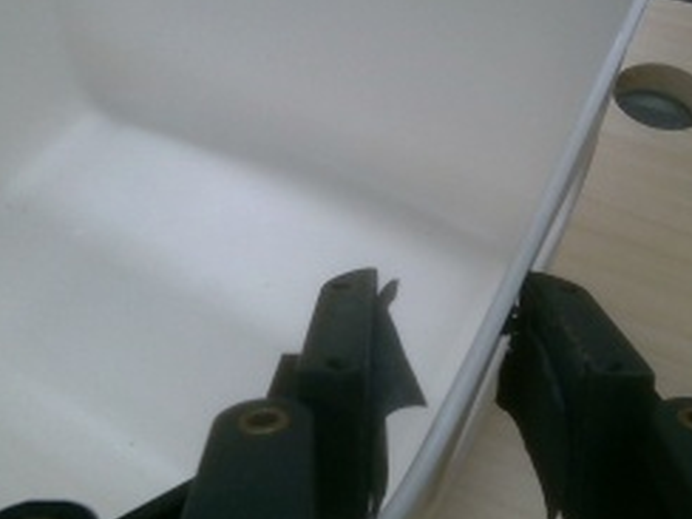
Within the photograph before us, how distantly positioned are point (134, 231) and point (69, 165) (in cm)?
5.5

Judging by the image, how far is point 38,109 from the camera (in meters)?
0.298

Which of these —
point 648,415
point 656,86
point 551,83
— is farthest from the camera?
point 656,86

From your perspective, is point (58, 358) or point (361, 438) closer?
point (361, 438)

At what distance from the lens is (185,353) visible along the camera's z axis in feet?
0.804

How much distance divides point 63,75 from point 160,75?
48mm

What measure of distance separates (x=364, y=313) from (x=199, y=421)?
0.159 m

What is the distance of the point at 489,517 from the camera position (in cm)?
20.3

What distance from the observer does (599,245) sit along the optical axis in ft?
0.854

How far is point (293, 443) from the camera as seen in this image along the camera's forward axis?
65 millimetres

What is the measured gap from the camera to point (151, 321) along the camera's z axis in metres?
0.254

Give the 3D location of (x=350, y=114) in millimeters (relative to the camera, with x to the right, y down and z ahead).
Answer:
(2, -60, 261)

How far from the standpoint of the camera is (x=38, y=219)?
0.288 meters

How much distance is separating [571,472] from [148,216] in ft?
0.805

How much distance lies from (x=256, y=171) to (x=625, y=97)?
198 millimetres

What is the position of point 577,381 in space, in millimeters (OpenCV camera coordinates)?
(28, 15, 72)

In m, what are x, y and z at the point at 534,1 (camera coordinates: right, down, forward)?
(0.063, -0.086, 0.203)

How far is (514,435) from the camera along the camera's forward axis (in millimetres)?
218

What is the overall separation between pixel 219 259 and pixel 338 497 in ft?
0.662

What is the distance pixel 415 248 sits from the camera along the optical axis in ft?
0.859

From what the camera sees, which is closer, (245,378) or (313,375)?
(313,375)

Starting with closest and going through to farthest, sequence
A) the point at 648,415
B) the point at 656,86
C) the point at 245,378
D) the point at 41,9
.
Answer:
the point at 648,415, the point at 245,378, the point at 41,9, the point at 656,86

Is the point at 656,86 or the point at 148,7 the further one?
the point at 656,86
